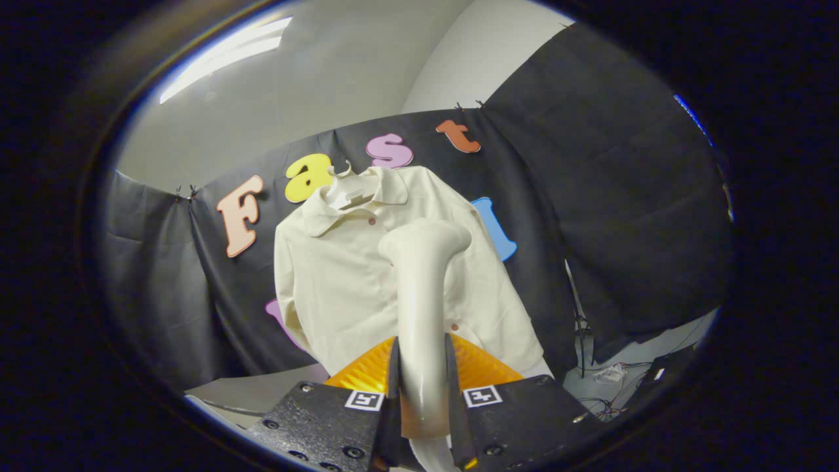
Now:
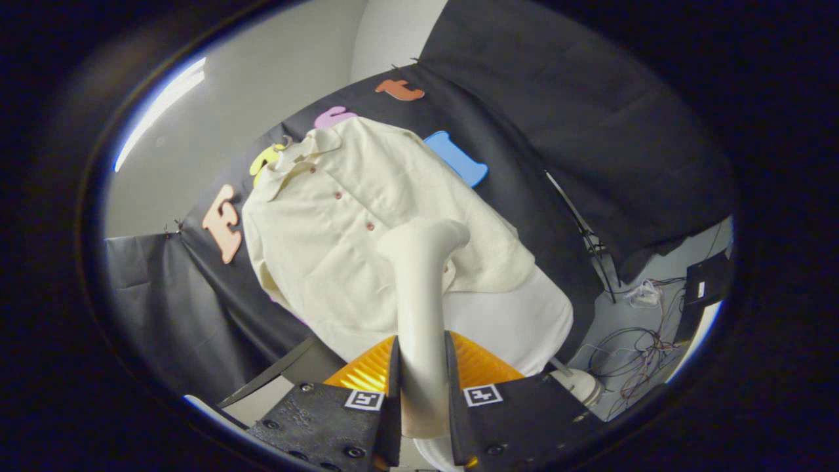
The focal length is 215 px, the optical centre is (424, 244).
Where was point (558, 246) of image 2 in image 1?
[552, 327]
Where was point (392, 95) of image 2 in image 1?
[451, 140]
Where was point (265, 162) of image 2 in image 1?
[306, 171]
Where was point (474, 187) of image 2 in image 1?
[504, 262]
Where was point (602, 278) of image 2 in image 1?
[579, 356]
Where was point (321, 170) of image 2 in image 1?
[381, 225]
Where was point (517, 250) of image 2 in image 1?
[532, 346]
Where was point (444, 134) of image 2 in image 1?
[488, 201]
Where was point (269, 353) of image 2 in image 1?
[246, 358]
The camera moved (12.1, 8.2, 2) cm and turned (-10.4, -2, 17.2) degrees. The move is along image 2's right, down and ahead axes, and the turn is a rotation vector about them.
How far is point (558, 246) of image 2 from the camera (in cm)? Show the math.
Match in image 1: (552, 327)
Lens distortion: too large to triangulate
Depth ≈ 78.7 cm
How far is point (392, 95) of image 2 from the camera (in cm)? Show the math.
Match in image 1: (451, 140)
Lens distortion: too large to triangulate
Depth ≈ 82.5 cm
